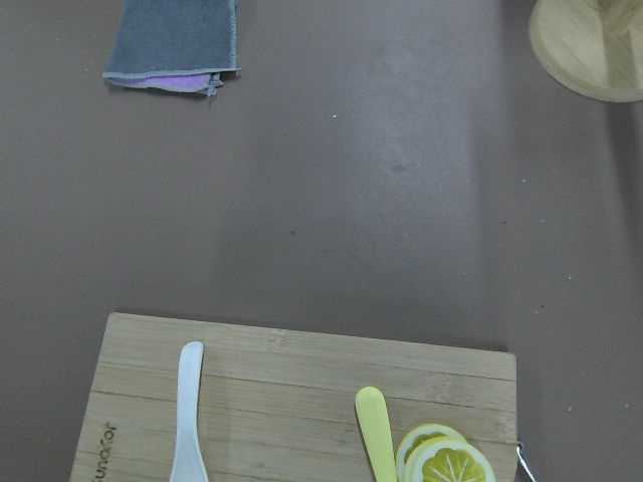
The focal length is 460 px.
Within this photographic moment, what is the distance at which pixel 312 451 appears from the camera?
34.4cm

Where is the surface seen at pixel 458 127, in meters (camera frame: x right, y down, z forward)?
(0.126, -0.105, 0.432)

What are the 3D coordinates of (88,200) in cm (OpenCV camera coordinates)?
(-22.1, -3.7, 43.8)

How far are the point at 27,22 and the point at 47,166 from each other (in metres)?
0.185

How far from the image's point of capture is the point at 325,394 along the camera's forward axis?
1.165 feet

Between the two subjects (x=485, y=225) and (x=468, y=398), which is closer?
(x=468, y=398)

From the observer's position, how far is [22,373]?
1.292 feet

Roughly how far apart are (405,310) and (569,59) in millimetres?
282

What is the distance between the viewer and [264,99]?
0.457m

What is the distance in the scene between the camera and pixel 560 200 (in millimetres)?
404

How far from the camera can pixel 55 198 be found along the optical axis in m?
0.442

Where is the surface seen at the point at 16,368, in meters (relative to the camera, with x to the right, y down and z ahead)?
(-0.262, 0.110, 0.396)

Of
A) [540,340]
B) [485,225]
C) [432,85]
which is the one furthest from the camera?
[432,85]

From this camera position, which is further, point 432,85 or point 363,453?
point 432,85

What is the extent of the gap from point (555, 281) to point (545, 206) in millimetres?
67

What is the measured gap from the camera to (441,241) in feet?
1.315

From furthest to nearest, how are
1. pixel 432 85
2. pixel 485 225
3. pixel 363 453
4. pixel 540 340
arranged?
pixel 432 85 > pixel 485 225 > pixel 540 340 > pixel 363 453

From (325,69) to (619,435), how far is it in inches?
15.82

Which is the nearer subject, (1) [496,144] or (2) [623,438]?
(2) [623,438]

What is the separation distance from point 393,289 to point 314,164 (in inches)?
5.39

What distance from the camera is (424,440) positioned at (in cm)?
33.2

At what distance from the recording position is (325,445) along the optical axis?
1.129 ft

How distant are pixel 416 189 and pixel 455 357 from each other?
0.150 metres
